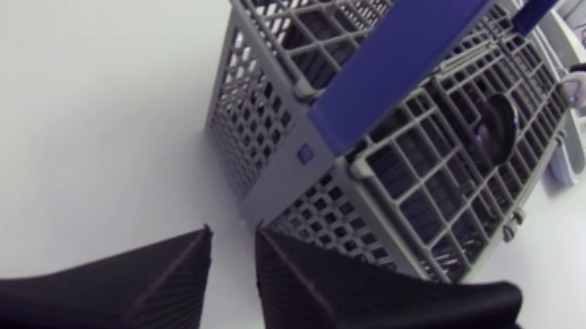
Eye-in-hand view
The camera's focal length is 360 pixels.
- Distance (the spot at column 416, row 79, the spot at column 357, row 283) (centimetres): 5.8
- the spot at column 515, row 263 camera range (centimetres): 29.0
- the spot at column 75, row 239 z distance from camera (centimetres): 17.9
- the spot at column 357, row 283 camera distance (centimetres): 5.9
